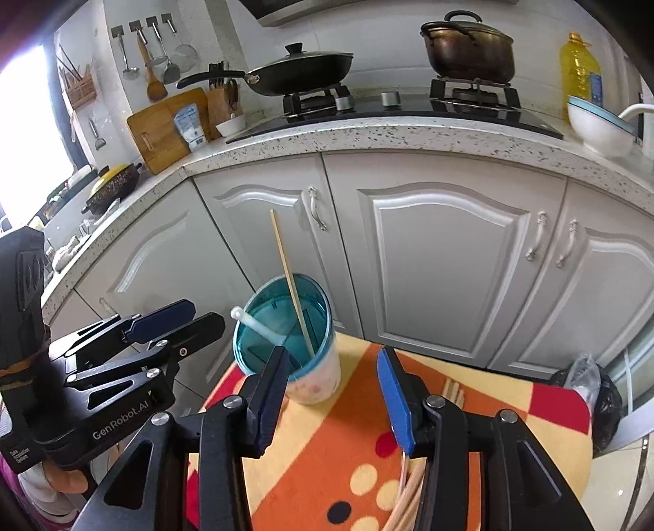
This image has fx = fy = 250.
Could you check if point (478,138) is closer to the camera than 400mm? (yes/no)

yes

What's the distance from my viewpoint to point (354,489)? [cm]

23.1cm

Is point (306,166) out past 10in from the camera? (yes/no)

yes

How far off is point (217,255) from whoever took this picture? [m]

0.786m

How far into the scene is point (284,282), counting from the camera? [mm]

298mm

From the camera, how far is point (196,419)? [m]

0.071m

